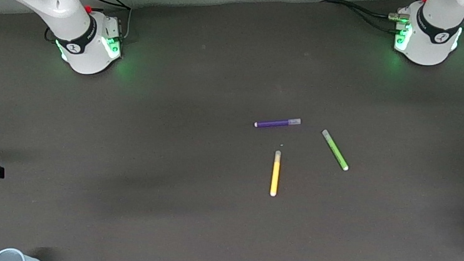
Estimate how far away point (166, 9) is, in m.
1.345
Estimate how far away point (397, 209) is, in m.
1.073
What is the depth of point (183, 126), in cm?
119.1
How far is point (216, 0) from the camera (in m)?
1.341
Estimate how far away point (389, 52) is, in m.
1.243
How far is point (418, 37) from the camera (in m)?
1.165
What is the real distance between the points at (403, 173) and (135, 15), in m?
0.975
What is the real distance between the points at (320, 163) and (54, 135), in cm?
77.4
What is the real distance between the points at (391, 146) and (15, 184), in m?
1.059
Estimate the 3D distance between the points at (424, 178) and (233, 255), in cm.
55.5
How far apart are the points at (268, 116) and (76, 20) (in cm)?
58.2
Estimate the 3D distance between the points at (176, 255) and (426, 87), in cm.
86.0
